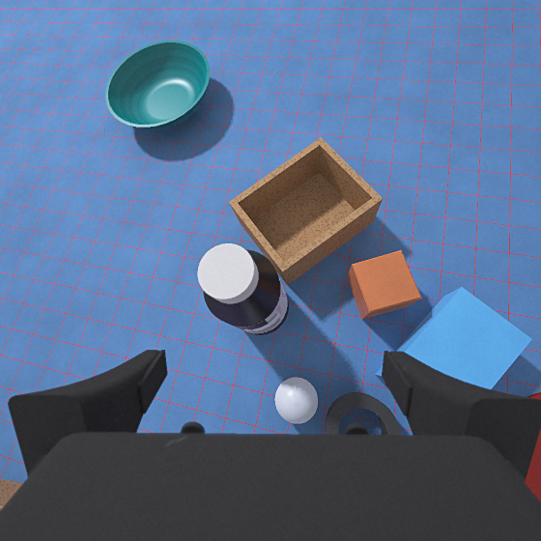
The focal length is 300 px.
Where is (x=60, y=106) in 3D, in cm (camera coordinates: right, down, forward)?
(-25.3, -19.7, 36.2)

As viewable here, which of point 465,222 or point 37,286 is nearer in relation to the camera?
point 465,222

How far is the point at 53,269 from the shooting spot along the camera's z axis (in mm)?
298

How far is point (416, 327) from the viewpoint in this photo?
0.235m

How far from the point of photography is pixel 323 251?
9.56 inches

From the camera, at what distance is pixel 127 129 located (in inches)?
13.26

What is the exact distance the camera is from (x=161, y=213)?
299 mm

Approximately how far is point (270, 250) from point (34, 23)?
1.639 ft

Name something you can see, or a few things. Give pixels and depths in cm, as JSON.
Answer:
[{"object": "ball", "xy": [296, 400], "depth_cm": 20.4}, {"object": "bowl", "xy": [158, 85], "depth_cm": 34.4}, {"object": "bottle", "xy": [242, 289], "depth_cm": 15.2}, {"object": "tray", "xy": [306, 210], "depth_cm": 27.4}, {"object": "block", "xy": [466, 340], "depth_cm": 20.0}, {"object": "cube", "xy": [383, 284], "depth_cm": 21.2}]

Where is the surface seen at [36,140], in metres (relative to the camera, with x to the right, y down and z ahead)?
(-0.273, -0.152, 0.352)

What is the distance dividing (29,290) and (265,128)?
28.4 centimetres

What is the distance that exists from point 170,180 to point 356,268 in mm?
209

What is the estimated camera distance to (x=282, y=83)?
325 millimetres

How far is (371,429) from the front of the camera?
0.220 m

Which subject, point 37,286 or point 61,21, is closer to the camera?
point 37,286

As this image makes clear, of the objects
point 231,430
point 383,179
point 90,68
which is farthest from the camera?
point 90,68

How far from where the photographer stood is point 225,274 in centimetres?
15.5

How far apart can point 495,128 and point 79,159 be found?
1.378 ft
